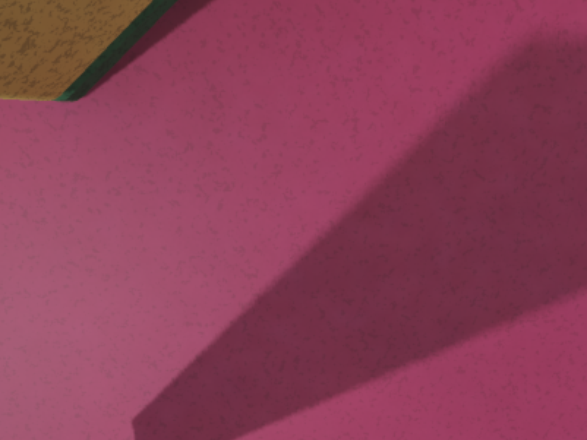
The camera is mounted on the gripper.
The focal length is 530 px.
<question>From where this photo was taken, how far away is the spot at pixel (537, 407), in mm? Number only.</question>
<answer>94</answer>
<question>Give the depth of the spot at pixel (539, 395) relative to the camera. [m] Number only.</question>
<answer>0.094</answer>
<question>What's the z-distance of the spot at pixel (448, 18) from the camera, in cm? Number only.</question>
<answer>8.3</answer>
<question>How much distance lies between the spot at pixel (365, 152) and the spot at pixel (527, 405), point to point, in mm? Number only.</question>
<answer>57</answer>
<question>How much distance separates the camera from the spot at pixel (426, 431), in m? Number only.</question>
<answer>0.097</answer>
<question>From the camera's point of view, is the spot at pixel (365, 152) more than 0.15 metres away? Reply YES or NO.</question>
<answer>NO</answer>
